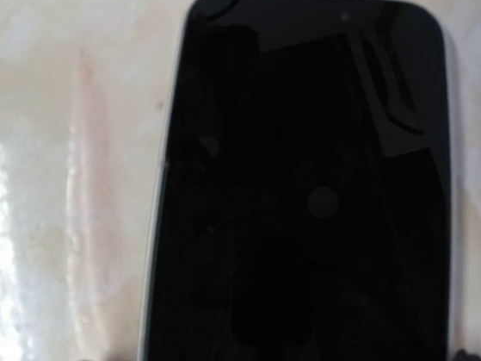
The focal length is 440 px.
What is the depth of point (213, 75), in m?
0.112
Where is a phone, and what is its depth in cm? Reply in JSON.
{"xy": [303, 242], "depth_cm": 10.0}
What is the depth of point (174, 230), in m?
0.101
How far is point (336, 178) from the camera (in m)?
0.105
